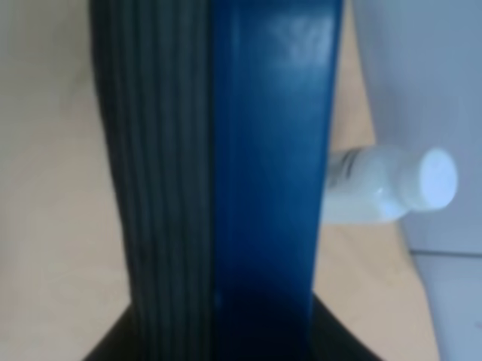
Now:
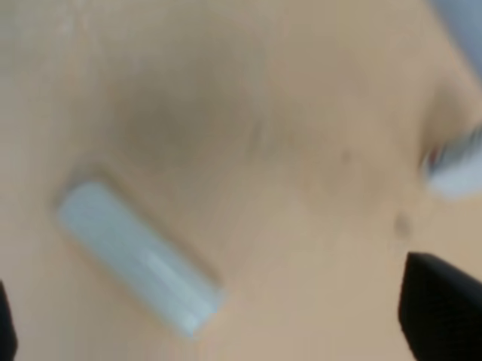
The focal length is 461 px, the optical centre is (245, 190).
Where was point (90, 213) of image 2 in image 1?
out of view
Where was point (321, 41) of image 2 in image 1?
out of view
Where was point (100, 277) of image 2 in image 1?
out of view
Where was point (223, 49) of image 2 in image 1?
out of view
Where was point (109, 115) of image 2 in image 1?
out of view
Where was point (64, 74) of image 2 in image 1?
out of view
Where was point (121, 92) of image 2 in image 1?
out of view
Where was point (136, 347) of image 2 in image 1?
out of view
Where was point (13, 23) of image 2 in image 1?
out of view
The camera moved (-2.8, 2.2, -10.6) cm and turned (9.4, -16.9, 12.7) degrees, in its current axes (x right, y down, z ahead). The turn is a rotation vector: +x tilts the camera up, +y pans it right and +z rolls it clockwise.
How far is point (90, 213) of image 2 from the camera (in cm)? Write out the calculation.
Match in image 1: out of view, so can't triangulate
Depth by eye ≈ 40.1 cm
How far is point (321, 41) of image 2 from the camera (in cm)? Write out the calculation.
Match in image 1: out of view, so can't triangulate
Depth by eye ≈ 52.1 cm
